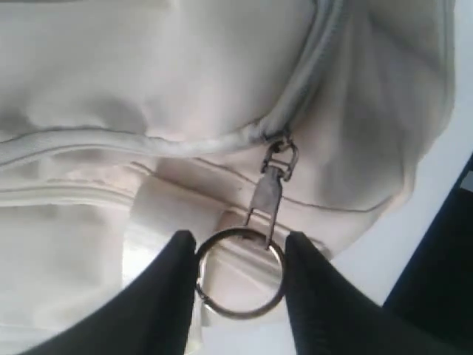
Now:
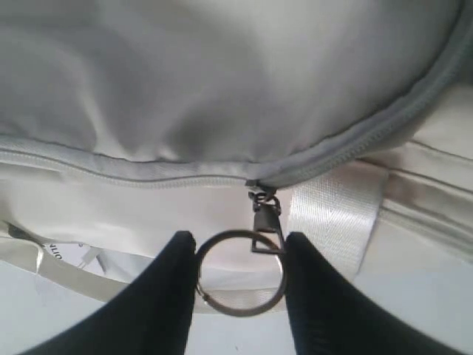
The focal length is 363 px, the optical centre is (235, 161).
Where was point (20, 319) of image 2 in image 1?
out of view
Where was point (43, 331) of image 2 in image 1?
out of view
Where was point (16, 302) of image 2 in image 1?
out of view
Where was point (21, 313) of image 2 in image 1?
out of view
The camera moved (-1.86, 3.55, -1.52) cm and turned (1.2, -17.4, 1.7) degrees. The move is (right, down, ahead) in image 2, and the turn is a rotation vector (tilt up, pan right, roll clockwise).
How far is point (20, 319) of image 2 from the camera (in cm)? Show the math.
Same point in image 1: out of view, so can't triangulate
Estimated depth ≈ 33.8 cm
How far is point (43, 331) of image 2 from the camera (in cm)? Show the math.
Same point in image 1: out of view, so can't triangulate
Estimated depth ≈ 33.3 cm
